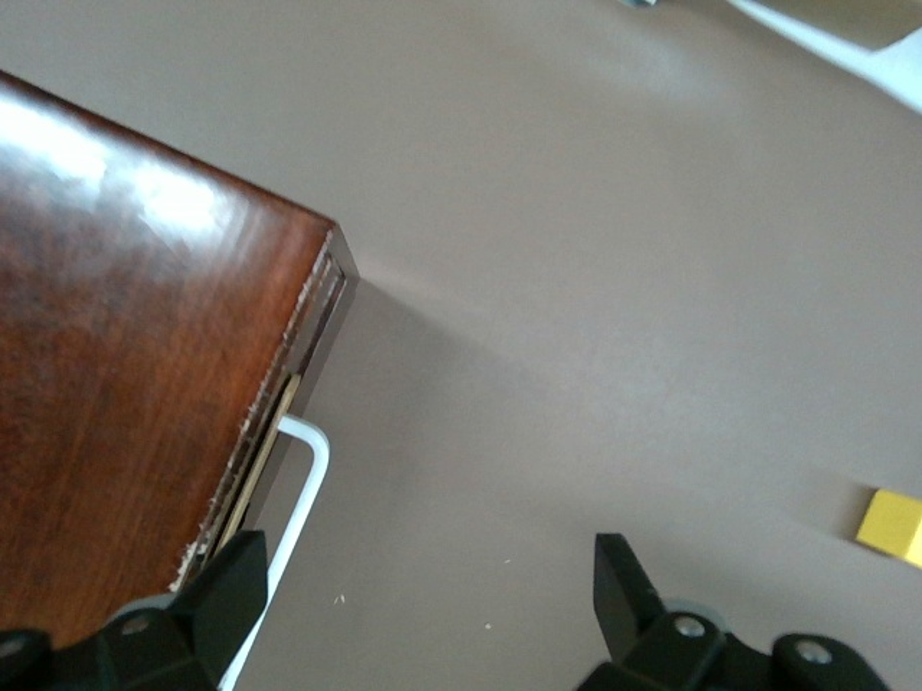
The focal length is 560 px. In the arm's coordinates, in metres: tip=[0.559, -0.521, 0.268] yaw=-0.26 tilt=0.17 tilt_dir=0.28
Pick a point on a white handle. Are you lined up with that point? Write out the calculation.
White handle: pixel (293, 425)
Going straight down, the gripper lands at: (402, 432)
Error right in the picture ≈ -0.058 m
Error up in the picture ≈ 0.028 m
Picture right, in the arm's axes = (cos(yaw), sin(yaw)) = (cos(-0.26), sin(-0.26)) = (0.966, -0.257)
Picture up, in the arm's axes = (-sin(yaw), cos(yaw)) = (0.257, 0.966)
Move = error right · picture right + error up · picture up = -0.058 · (0.966, -0.257) + 0.028 · (0.257, 0.966) = (-0.049, 0.042) m
New position = tip + move = (0.559, -0.521) + (-0.049, 0.042) = (0.510, -0.479) m
Length of the move = √((-0.049)² + 0.042²) = 0.065 m
Lined up (within 0.02 m)? 0.065 ≥ 0.02, so no
